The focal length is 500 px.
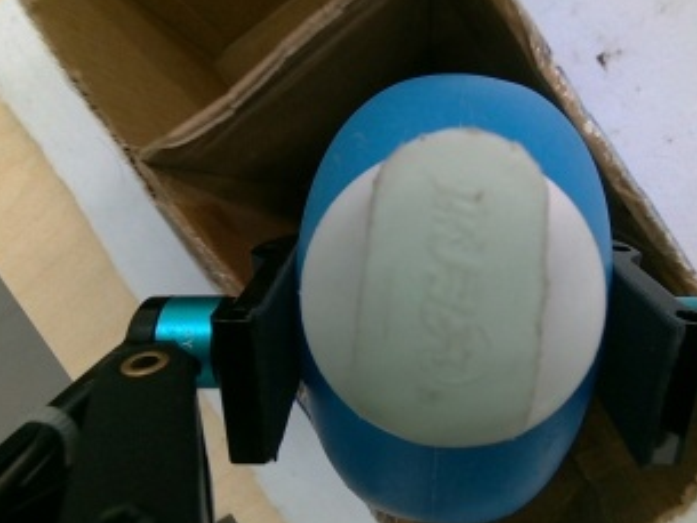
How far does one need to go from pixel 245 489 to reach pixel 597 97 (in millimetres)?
310

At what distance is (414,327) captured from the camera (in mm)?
68

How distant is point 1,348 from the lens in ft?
3.682

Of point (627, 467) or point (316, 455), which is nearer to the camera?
point (627, 467)

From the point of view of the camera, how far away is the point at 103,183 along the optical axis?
12.43 inches

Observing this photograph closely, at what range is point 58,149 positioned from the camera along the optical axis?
32.0cm

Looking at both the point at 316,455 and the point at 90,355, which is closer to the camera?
the point at 316,455

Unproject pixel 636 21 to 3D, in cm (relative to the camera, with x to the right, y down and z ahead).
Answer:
(15.4, -12.9, 24.9)

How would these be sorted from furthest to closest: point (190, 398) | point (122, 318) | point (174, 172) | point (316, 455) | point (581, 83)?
1. point (122, 318)
2. point (316, 455)
3. point (581, 83)
4. point (174, 172)
5. point (190, 398)

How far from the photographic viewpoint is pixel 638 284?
0.260ft

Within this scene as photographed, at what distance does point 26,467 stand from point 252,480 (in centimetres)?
27.1

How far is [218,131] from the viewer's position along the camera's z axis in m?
0.128

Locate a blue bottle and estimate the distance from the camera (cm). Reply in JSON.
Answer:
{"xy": [453, 318], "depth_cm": 6.7}

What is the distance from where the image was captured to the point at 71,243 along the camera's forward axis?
0.329 m

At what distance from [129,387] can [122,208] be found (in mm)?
274

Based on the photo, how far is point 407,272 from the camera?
0.220 feet

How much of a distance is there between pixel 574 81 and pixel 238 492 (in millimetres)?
314

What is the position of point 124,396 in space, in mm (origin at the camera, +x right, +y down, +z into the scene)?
(-28, 17, 66)
